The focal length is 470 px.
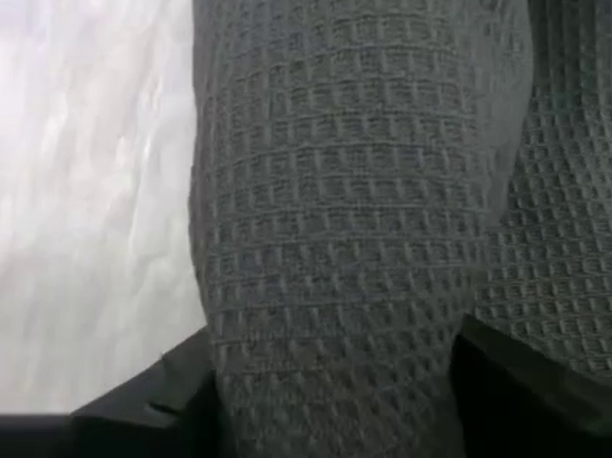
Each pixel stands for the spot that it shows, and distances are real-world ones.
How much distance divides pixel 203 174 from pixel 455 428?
6.3cm

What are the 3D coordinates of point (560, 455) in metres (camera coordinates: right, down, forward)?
(0.034, 0.030, 0.061)

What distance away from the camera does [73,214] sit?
0.121 meters

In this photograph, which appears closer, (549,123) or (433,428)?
(433,428)

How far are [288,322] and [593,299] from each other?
0.087 meters

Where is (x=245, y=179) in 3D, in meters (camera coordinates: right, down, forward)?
(-0.010, -0.008, 0.077)

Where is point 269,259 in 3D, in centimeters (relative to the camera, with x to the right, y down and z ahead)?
(-0.6, 0.5, 7.3)

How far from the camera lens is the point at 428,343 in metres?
0.076

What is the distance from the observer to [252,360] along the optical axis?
0.071 metres

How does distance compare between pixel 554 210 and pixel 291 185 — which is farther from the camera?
pixel 554 210

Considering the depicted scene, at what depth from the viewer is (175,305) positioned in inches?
4.60

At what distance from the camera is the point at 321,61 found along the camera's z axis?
8.0 cm

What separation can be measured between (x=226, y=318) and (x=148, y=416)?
2.1 cm

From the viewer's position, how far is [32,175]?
12.2 cm

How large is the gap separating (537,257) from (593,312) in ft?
0.061

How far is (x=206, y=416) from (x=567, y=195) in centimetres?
10.9

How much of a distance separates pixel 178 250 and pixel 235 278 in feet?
0.165

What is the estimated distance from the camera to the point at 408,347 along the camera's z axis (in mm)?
75

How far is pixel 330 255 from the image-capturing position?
0.238 ft

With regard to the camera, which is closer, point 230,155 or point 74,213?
point 230,155

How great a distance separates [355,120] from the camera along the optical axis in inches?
3.03
